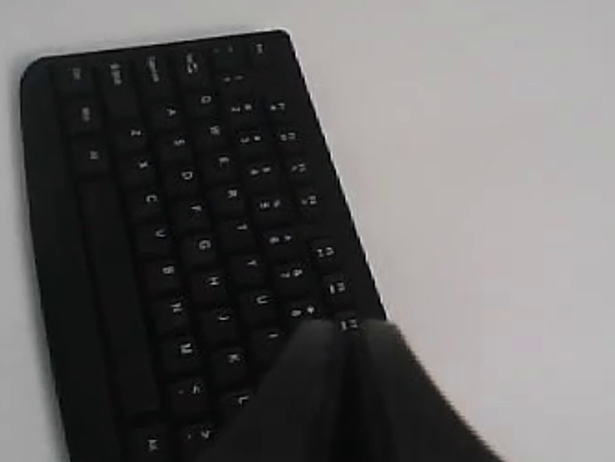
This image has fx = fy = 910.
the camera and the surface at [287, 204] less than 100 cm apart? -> yes
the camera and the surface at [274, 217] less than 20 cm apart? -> no
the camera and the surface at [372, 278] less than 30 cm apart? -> no
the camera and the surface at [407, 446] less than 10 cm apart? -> yes
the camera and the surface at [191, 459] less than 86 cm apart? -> yes
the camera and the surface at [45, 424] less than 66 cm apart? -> yes
